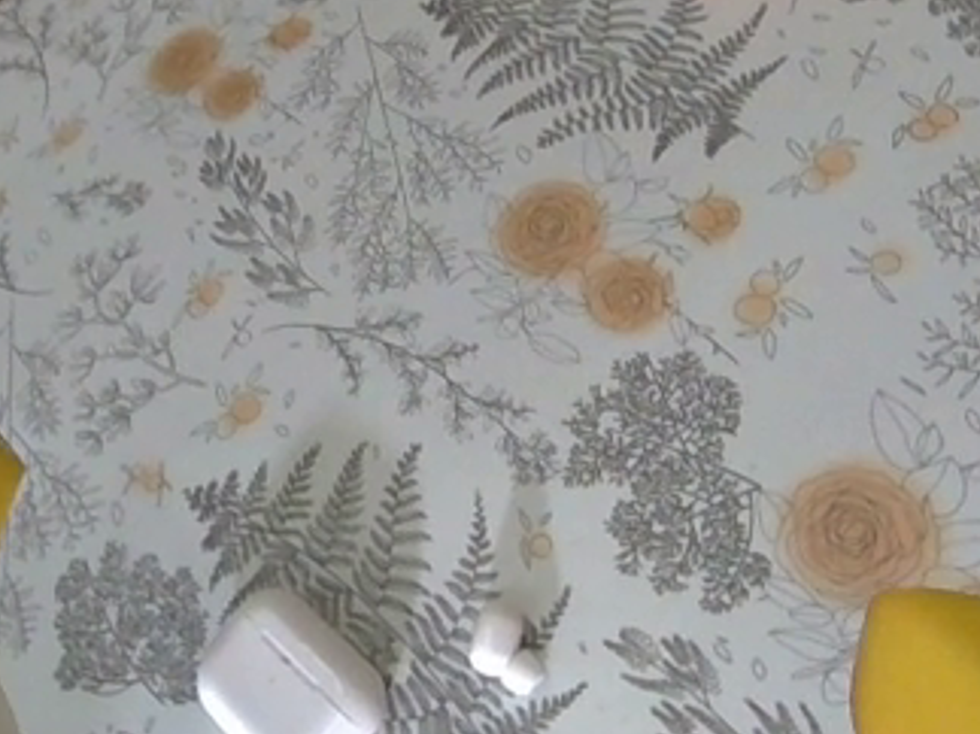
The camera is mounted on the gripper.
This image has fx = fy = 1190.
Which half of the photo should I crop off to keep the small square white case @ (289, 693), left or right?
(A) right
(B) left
(A)
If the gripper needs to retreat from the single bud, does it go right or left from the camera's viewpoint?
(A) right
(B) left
(B)
